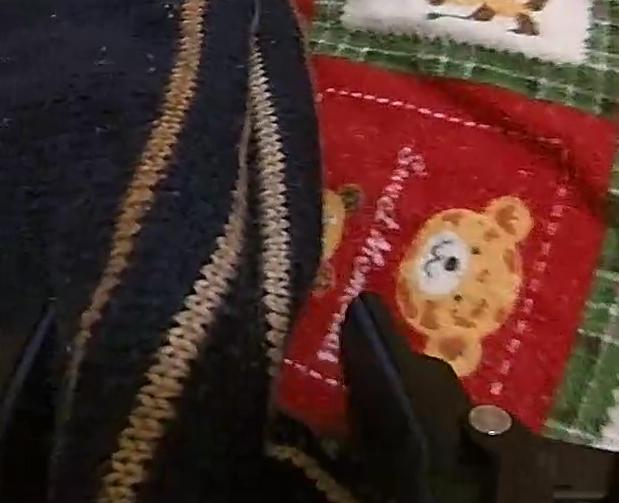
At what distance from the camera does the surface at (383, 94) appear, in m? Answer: around 0.154 m
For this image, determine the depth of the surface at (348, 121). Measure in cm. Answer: around 15.5 cm
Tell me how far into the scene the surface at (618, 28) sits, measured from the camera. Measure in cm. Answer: around 13.4 cm
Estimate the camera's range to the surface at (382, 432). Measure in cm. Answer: around 9.5 cm
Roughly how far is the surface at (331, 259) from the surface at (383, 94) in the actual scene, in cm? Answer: around 4.8 cm
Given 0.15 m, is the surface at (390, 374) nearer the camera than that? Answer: yes
